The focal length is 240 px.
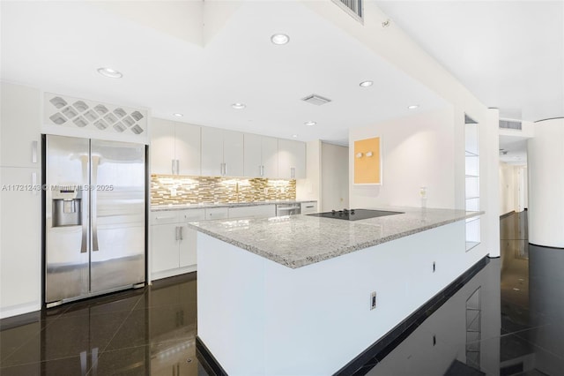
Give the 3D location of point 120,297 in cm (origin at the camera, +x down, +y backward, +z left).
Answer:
(127, -278, 188)

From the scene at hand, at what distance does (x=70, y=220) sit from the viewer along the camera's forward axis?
2650mm

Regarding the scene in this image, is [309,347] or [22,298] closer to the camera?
[309,347]

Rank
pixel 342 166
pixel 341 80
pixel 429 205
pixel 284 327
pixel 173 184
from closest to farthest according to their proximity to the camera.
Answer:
pixel 284 327
pixel 341 80
pixel 429 205
pixel 173 184
pixel 342 166

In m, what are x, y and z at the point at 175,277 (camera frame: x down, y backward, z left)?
(1.27, -3.42, 1.51)

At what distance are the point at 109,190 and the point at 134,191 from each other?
257mm

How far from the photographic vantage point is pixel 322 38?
164 cm

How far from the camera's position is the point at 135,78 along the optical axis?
7.55 feet

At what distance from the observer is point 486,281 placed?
3029 millimetres

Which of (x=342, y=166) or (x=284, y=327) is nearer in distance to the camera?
(x=284, y=327)

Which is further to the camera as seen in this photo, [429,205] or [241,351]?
[429,205]

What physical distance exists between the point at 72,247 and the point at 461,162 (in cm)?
476

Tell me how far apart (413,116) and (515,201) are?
11240 millimetres

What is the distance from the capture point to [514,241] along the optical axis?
16.9ft

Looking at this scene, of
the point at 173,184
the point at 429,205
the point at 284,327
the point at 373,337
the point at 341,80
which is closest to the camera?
the point at 284,327

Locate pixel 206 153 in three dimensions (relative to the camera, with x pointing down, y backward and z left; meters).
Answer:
(-0.59, -4.09, 1.28)

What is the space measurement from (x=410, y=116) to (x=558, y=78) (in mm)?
1753

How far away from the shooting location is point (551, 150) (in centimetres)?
462

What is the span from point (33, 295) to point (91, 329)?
909 mm

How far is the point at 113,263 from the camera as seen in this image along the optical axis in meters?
2.89

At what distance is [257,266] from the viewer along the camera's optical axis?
1230 millimetres

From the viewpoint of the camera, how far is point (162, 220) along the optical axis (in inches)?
131

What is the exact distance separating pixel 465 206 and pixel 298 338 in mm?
3307
